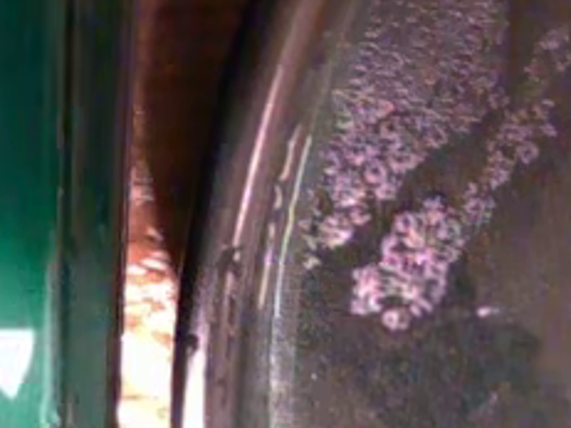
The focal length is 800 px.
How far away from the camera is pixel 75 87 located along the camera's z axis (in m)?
0.105

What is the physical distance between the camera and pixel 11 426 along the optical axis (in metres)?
0.118

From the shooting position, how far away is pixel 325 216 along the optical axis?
0.121 metres

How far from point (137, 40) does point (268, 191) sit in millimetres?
28

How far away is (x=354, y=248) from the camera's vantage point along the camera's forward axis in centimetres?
12.4

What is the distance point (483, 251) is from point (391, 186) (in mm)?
18

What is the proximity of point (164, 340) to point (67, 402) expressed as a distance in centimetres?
1.8

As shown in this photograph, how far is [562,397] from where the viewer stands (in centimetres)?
14.0

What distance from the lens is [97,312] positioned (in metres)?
0.116

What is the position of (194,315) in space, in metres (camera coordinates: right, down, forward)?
(-0.014, 0.015, 0.119)

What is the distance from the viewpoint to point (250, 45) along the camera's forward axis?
0.110 meters

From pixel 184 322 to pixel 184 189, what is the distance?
2.0 centimetres

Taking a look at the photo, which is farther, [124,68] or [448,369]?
[448,369]

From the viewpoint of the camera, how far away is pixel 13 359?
11.5 cm

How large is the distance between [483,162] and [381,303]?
25 mm

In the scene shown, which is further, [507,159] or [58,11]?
[507,159]

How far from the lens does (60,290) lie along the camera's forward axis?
11.3 centimetres

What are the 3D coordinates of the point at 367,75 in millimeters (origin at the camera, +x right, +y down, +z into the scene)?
(10, -19, 116)

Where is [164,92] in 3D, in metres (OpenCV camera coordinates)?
(-0.017, -0.017, 0.110)

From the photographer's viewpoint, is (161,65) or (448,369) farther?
(448,369)
